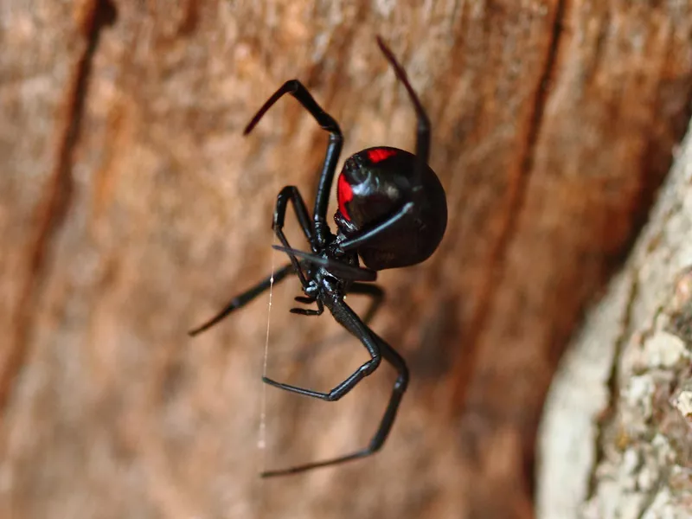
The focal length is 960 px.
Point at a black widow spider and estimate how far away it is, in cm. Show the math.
Pixel: (366, 230)
Opposite edges: (324, 465), (383, 43)
Span in the image = √((383 − 324)² + (465 − 43)²) = 426 px
True span ≈ 3.5 cm
Depth = focal length × true span / span in the image = 960 × 3.5 / 426 = 7.9 cm
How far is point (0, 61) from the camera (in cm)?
8.9
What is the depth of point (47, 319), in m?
0.10
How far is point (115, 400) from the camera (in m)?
0.11
